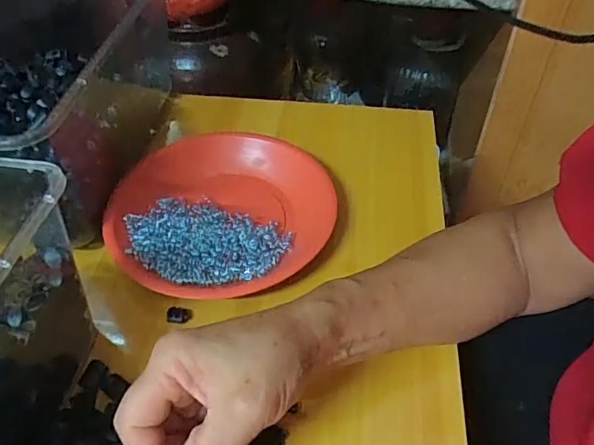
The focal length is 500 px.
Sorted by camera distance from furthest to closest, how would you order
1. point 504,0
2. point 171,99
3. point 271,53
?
1. point 271,53
2. point 504,0
3. point 171,99

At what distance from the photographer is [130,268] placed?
39.0 cm

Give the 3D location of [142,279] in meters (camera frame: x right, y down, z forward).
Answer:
(-0.118, 0.044, 0.382)

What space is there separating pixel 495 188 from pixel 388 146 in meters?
0.369

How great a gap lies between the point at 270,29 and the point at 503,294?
1.066 meters

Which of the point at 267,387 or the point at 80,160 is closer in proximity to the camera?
the point at 267,387

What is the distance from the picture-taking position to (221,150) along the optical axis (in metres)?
0.496

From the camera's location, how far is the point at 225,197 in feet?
1.556

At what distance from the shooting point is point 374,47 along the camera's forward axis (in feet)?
4.254

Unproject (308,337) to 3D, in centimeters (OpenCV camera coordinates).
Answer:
(0.6, 6.1, 26.1)

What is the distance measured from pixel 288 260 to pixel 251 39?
930 millimetres

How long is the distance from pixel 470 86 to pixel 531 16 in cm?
40.0

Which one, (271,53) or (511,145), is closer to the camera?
(511,145)

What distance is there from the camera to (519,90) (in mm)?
705

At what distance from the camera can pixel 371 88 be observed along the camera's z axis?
4.636 ft

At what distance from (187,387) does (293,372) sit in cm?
5.2

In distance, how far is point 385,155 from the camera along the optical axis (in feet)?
1.790

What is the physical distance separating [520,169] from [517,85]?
0.517 ft

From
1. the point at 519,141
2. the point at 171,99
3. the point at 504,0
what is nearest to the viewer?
the point at 171,99

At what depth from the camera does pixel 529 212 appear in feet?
1.168

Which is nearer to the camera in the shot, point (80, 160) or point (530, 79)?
point (80, 160)

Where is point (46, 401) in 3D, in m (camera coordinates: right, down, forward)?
(-0.167, 0.120, 0.335)

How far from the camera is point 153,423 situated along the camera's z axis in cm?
23.9
